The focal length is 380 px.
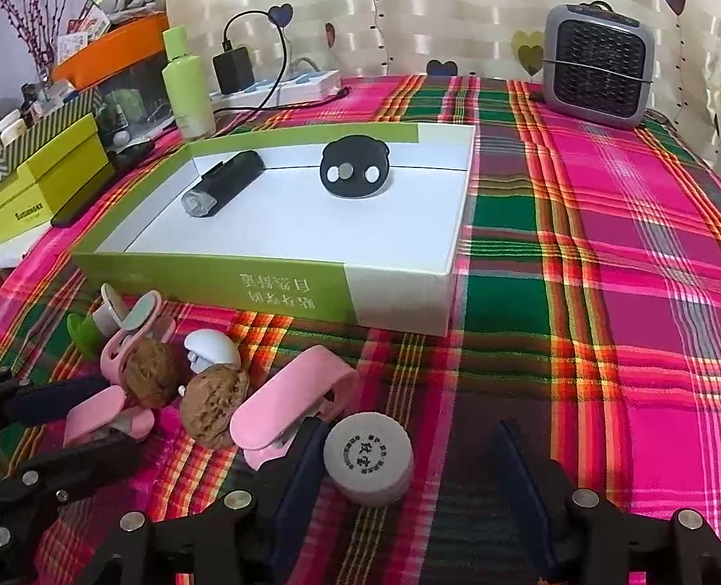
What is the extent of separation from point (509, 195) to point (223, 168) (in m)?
0.202

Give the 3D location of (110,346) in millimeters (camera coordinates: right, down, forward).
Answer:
(-123, 22, 152)

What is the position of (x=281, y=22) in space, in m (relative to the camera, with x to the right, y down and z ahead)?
(-0.149, -0.464, 0.511)

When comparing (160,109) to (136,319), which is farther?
(160,109)

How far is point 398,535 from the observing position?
9.8cm

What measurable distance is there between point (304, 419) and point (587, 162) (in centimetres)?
27.7

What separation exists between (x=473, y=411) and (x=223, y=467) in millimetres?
95

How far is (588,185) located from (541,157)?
48mm

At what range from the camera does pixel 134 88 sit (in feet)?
1.629

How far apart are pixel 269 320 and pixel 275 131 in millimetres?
165

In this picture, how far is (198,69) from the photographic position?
14.01 inches

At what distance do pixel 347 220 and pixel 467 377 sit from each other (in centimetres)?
12.1

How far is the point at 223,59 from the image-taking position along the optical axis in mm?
433

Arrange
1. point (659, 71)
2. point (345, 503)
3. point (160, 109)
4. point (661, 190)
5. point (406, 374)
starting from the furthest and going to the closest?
point (160, 109)
point (659, 71)
point (661, 190)
point (406, 374)
point (345, 503)

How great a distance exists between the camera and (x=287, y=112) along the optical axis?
0.411 metres

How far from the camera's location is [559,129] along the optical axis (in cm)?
29.8

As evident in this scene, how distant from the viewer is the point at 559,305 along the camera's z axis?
0.150 m

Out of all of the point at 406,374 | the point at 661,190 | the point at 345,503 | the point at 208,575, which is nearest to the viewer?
the point at 208,575

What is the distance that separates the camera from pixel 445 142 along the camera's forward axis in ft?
0.751

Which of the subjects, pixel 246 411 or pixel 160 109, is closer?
pixel 246 411

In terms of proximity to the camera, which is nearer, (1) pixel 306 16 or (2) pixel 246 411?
(2) pixel 246 411

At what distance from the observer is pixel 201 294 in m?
0.179

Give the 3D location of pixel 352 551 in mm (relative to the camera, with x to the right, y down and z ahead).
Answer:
(-5, 79, 96)
